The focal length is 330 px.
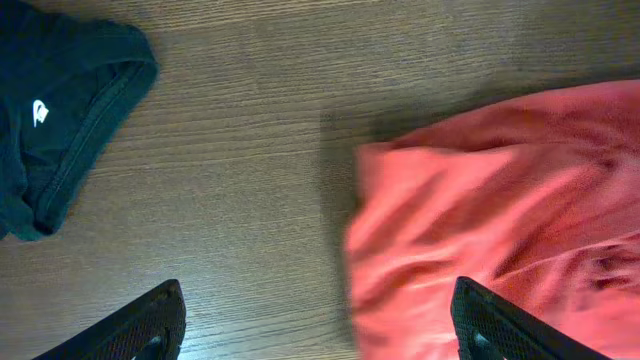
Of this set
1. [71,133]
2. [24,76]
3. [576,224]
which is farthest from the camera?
[576,224]

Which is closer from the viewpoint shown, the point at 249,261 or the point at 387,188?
the point at 387,188

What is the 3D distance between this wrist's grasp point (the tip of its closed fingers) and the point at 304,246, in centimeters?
17.6

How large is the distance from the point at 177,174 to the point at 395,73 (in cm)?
18.8

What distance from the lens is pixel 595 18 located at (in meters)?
0.243

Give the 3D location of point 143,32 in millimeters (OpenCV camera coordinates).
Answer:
(-133, -111, 242)

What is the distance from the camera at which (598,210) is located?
10.31 inches

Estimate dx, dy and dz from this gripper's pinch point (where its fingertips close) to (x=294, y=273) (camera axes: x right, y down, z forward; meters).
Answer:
(-0.021, 0.044, 0.178)

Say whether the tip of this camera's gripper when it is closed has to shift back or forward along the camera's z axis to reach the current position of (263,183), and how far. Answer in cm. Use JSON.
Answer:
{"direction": "forward", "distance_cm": 16.5}

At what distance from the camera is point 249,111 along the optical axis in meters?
0.252

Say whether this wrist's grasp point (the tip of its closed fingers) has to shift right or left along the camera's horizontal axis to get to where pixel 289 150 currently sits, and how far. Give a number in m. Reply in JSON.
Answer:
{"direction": "left", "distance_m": 0.024}

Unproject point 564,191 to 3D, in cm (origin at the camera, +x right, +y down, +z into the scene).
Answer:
(19.5, 0.9, 25.7)

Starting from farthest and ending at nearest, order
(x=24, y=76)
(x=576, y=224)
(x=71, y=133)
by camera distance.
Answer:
(x=576, y=224) → (x=71, y=133) → (x=24, y=76)

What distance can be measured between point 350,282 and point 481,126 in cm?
16.4

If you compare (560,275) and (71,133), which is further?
(560,275)

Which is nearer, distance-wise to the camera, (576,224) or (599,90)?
(599,90)

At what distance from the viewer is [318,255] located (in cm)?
27.1

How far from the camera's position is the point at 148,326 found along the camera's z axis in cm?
7.6

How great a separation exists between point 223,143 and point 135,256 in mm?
122

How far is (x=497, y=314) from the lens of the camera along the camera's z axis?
0.236 feet

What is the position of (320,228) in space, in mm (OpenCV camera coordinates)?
(0, 39, 267)

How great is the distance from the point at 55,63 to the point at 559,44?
0.366m

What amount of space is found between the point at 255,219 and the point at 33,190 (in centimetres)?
17.2

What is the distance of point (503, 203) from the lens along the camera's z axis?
0.251 m

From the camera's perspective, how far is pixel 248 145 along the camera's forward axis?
10.07 inches

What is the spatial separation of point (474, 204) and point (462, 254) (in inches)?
1.65

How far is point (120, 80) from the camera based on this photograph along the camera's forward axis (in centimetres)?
23.0
